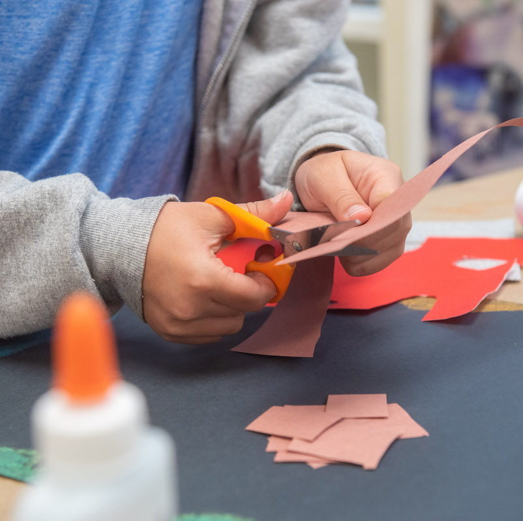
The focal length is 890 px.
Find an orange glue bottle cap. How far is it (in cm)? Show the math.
Position in the image: (83, 349)
Edge pixels: (81, 293), (87, 401)
Apparent size = √((87 - 81)² + (401 - 293)²) = 108 px
Actual size ≈ 3.3 cm
Depth = focal length · actual size / apparent size = 890 · 3.3 / 108 = 27.2 cm
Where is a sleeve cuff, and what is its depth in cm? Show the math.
Position in the image: (120, 247)
Edge pixels: (112, 312), (124, 198)
Apparent size = √((124 - 112)² + (312 - 198)²) = 115 px
Actual size ≈ 6.0 cm
Depth = focal length · actual size / apparent size = 890 · 6.0 / 115 = 46.4 cm
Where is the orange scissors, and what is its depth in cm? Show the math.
Position in the image: (286, 239)
Edge pixels: (205, 201), (375, 253)
Apparent size = √((375 - 205)² + (253 - 201)²) = 178 px
Actual size ≈ 9.1 cm
Depth = focal length · actual size / apparent size = 890 · 9.1 / 178 = 45.5 cm
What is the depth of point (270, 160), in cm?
63.3
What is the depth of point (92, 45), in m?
0.63
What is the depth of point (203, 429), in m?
0.40
